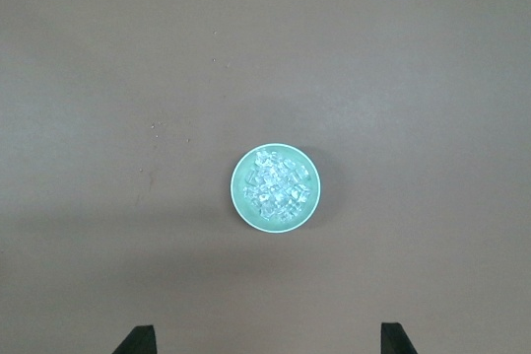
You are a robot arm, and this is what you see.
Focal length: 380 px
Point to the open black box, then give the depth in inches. I don't see any open black box in this image.
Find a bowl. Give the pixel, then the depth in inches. (241, 190), 24 inches
